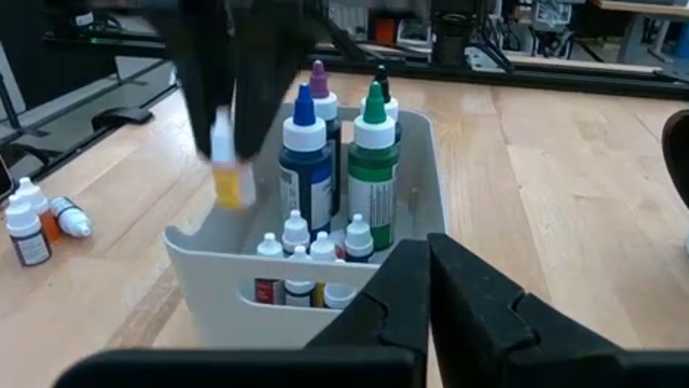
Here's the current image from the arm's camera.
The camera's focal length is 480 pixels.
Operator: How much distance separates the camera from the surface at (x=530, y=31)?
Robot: Around 2073 mm.
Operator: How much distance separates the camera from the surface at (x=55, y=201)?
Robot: Around 364 mm.
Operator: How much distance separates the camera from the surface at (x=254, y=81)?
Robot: Around 216 mm.
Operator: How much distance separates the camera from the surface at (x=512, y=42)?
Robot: Around 2115 mm.
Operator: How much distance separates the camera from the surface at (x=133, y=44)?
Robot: Around 764 mm.
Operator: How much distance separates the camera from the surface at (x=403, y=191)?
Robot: Around 382 mm.
